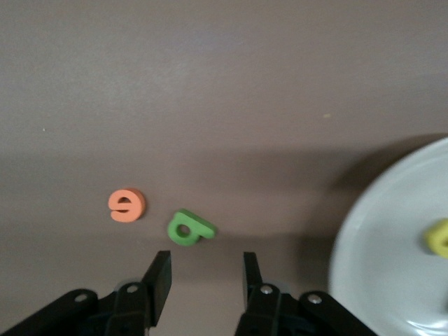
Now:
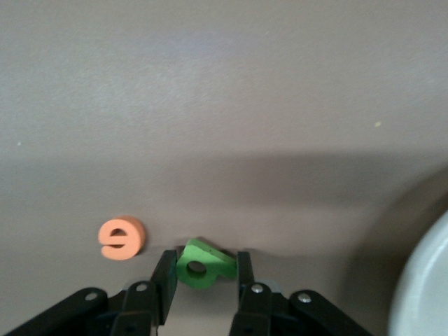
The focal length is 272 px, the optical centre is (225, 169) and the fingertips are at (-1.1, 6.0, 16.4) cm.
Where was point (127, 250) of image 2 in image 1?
[131, 214]
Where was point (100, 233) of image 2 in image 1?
[109, 200]
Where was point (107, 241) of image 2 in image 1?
[115, 207]
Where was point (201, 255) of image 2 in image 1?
[188, 220]
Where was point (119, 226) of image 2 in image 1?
[125, 195]
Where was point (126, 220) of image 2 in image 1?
[130, 191]
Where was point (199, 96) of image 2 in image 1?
[187, 93]
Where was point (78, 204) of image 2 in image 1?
[91, 178]
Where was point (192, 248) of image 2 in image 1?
[181, 215]
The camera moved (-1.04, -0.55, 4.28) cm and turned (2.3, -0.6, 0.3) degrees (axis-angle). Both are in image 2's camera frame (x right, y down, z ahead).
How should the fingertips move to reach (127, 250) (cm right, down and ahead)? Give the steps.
In image 1: (131, 214)
Lens distortion: small
With the camera's turn undone = (131, 214) rotated by (-2.3, 0.6, -0.3) degrees = (134, 226)
Shift in y = 226 - 250 = -24 px
Pixels from centre = 226 - 169 = 57 px
Depth = (focal length * move down - pixels from centre * move ahead) / shift = (272 * (-0.55) - 57 * 4.28) / (-24) = (-149.6 - 243.96) / (-24) = -393.56 / (-24) = 16.4 cm
Right of the camera = (x - centre x) * depth / focal length = (127 - 225) * 16.4 / 272 = -5.9 cm
Down from the camera = (y - centre y) * depth / focal length = (250 - 169) * 16.4 / 272 = 4.9 cm
Offset = (right, down, depth) - fingertips = (-5.9, 4.9, 16.4) - (-1.1, 6.0, 16.4) = (-4.8, -1.1, 0.0) cm
Between the fingers? maybe
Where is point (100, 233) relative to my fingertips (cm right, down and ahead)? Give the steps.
In image 1: (109, 200)
Lens distortion: small
With the camera's turn undone = (109, 200) rotated by (-2.3, 0.6, -0.3) degrees = (112, 212)
Shift in y = 212 - 233 = -21 px
Pixels from centre = 212 - 169 = 43 px
Depth = (focal length * move down - pixels from centre * move ahead) / shift = (272 * (-0.55) - 43 * 4.28) / (-21) = (-149.6 - 184.04) / (-21) = -333.64 / (-21) = 15.9 cm
Right of the camera = (x - centre x) * depth / focal length = (100 - 225) * 15.9 / 272 = -7.3 cm
Down from the camera = (y - centre y) * depth / focal length = (233 - 169) * 15.9 / 272 = 3.7 cm
Offset = (right, down, depth) - fingertips = (-7.3, 3.7, 15.9) - (-1.1, 6.0, 16.4) = (-6.2, -2.3, -0.5) cm
Between the fingers? no
